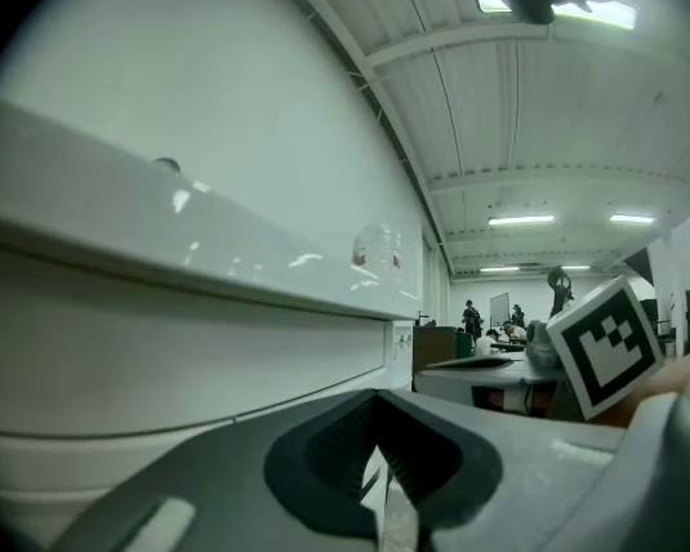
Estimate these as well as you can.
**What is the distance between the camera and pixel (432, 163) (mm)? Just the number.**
2413

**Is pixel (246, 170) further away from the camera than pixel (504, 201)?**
No.

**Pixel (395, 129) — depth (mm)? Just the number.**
1838

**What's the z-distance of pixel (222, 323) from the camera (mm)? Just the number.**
136

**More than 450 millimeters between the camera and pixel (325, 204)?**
Yes.

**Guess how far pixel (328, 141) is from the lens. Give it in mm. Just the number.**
1064

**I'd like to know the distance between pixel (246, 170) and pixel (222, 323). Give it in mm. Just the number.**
709

